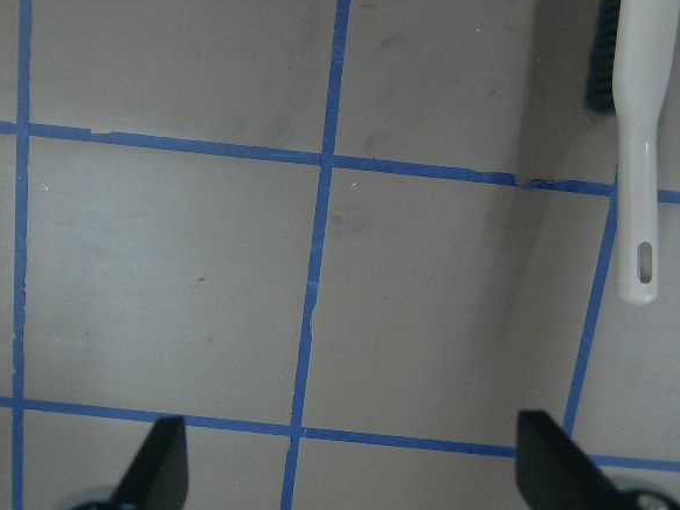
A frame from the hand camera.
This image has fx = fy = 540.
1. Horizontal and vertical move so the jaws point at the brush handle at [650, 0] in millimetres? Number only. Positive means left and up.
(-213, 189)
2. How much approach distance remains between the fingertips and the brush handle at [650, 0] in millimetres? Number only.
221
